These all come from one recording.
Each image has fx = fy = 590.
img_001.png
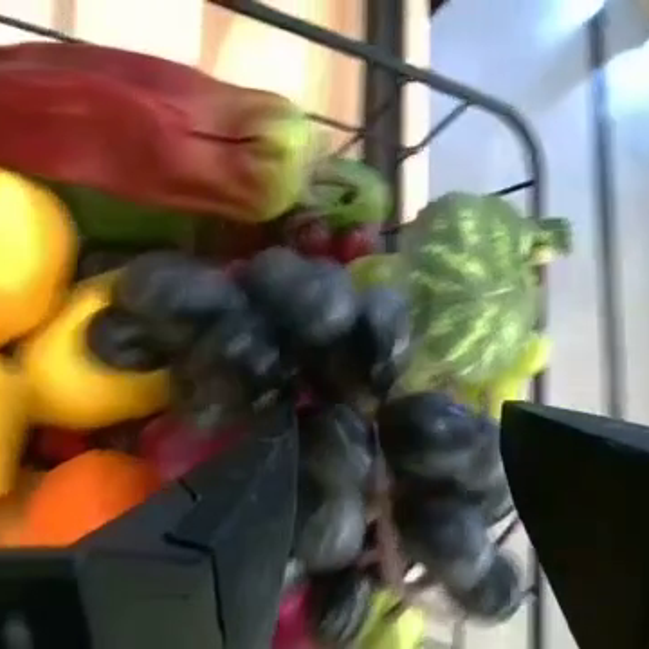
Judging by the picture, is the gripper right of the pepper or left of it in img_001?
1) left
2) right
2)
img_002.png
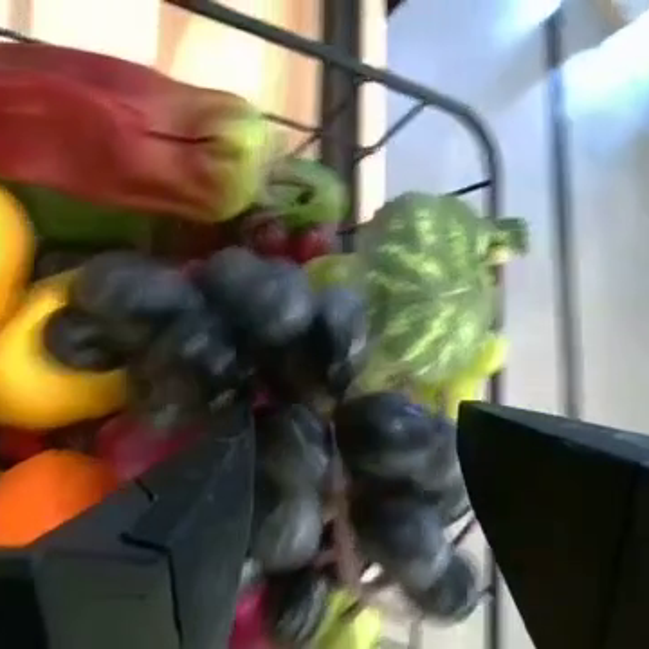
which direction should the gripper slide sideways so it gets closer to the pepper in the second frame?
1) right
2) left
2)
